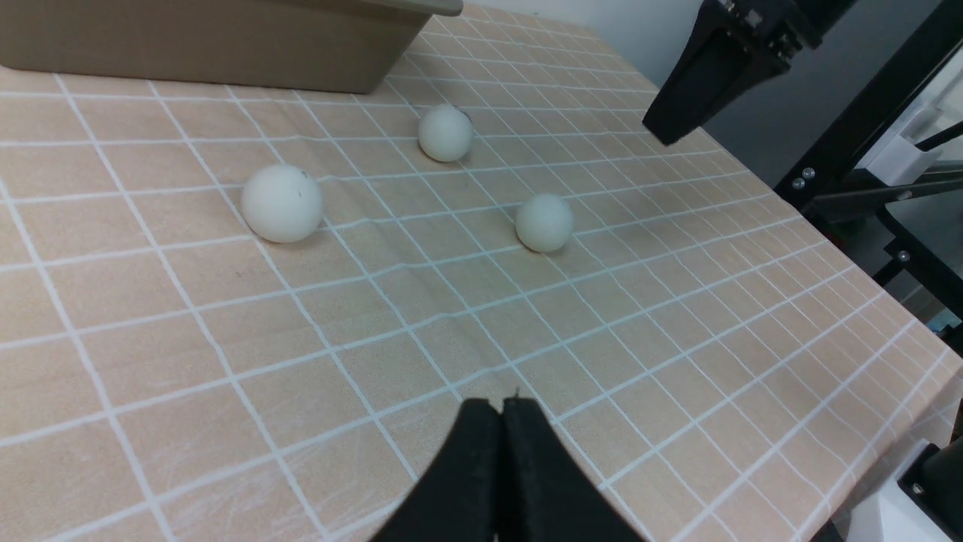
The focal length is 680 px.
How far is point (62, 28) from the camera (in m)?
0.339
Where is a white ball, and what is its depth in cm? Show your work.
Pixel: (282, 204)
Edge pixels: (241, 203), (322, 203)
Apparent size = 322 - 241 = 81 px
Real size ~ 3.8 cm
Depth = focal length * real size / apparent size = 680 * 3.8 / 81 = 31.9 cm
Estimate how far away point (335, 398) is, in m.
0.294
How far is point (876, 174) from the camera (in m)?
0.935
